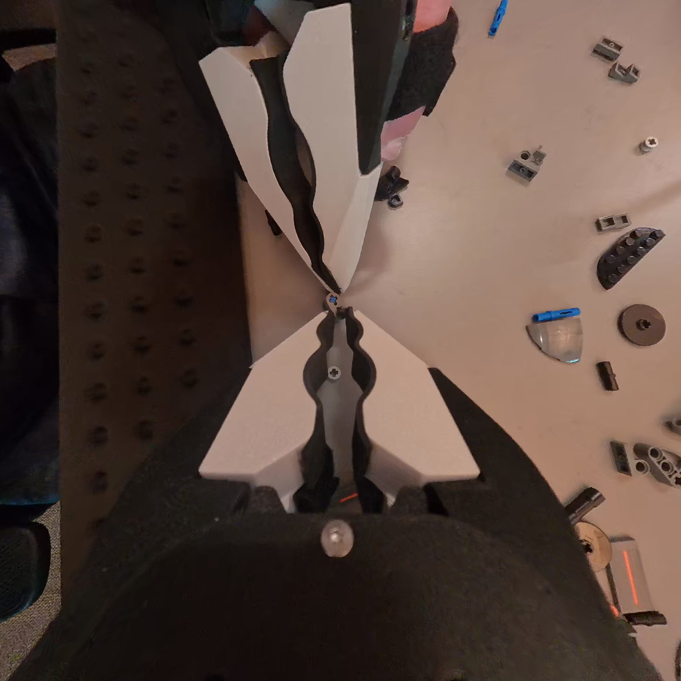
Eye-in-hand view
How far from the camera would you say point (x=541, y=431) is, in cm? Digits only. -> 15.7
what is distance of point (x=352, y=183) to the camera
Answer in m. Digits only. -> 0.105
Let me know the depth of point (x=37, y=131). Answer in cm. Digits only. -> 26.1
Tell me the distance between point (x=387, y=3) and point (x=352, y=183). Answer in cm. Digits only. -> 4.4
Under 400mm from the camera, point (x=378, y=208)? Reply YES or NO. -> YES.
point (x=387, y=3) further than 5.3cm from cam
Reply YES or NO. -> YES.
